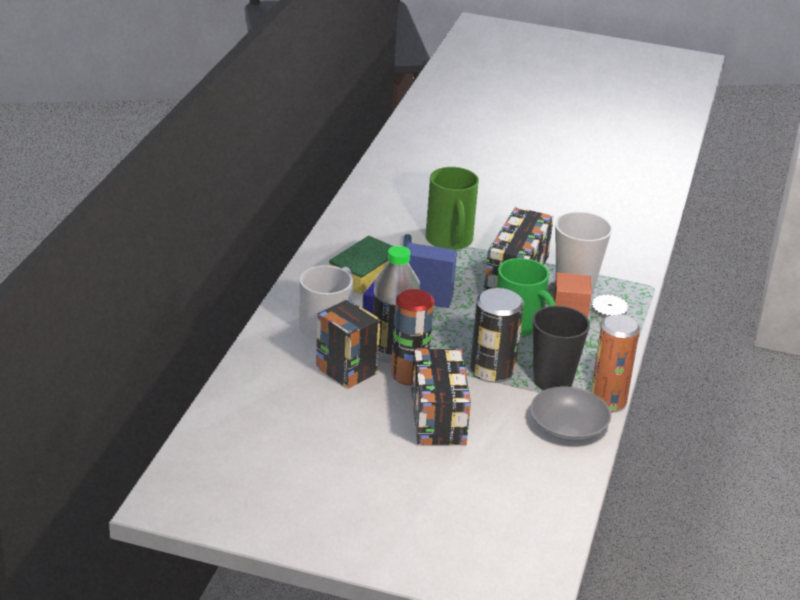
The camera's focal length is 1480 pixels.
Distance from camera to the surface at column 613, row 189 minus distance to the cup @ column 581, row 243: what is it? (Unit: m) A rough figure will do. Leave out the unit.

0.4

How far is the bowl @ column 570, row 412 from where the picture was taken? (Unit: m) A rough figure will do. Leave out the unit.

2.1

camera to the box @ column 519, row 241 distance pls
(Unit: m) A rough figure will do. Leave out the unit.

2.3

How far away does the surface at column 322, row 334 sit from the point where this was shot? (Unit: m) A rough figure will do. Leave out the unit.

2.1

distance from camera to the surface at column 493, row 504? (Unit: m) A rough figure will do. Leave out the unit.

1.9

